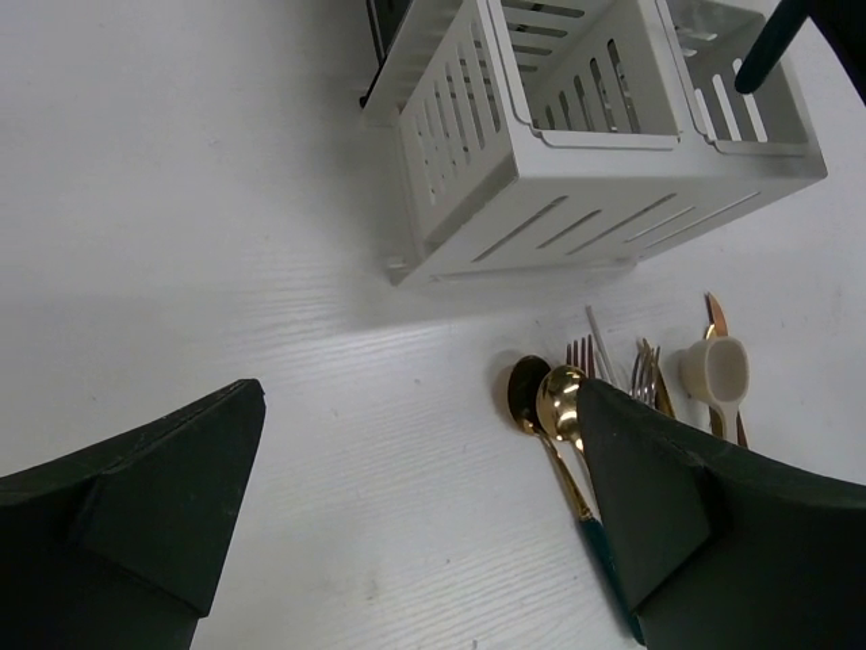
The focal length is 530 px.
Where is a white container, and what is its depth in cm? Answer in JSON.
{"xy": [642, 165], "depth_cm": 20.7}
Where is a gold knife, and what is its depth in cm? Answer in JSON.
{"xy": [717, 317], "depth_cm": 39.7}
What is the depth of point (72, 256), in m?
0.237
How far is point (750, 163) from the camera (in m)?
0.236
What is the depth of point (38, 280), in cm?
23.0
